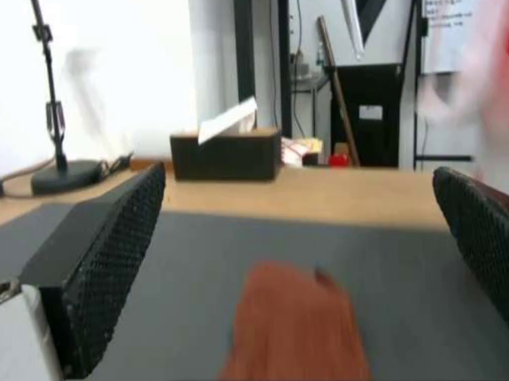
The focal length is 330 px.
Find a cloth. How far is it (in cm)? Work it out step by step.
Position in the image: (295, 327)
Edge pixels: (235, 321), (355, 321)
Apparent size = 355 − 235 = 120 px
Real size ≈ 10.5 cm
Depth = focal length × real size / apparent size = 330 × 10.5 / 120 = 28.9 cm
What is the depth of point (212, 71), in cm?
90.2
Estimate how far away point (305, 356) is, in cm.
24.9
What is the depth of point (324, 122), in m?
2.806
